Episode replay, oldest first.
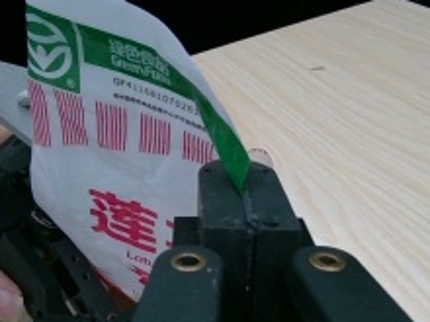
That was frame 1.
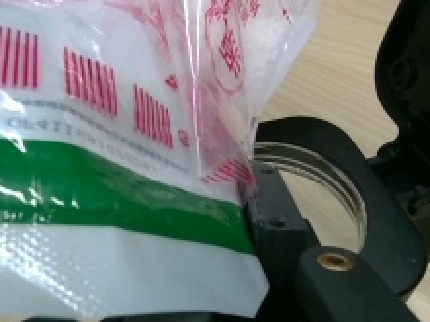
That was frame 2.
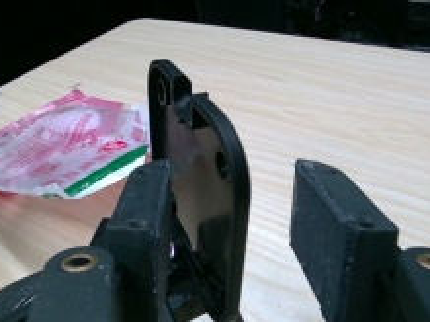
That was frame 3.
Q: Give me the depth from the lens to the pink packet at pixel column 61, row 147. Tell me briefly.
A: 35.2 centimeters from the camera.
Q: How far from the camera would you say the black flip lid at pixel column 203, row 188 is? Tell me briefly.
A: Approximately 12.6 centimeters.
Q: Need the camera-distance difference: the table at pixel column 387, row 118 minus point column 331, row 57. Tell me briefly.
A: -11.1 centimeters, approximately.
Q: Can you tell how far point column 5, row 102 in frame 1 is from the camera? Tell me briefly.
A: Approximately 14.4 centimeters.
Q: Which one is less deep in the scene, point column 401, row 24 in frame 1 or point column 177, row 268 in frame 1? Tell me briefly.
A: The closer one is point column 177, row 268 in frame 1.
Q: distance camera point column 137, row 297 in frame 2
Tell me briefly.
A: Maybe 6.1 centimeters.
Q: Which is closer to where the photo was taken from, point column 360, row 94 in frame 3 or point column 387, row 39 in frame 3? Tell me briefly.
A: I'd say point column 360, row 94 in frame 3.
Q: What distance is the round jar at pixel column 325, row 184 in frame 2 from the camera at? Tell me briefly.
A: It's roughly 14.5 centimeters from the lens.
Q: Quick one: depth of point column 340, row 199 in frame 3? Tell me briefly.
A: Roughly 8.3 centimeters.
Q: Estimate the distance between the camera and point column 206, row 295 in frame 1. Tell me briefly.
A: 6.3 centimeters, roughly.
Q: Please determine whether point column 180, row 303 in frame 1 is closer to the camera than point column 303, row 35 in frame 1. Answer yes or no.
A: Yes
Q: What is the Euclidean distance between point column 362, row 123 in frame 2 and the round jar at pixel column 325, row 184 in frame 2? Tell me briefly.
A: Roughly 14.6 centimeters.
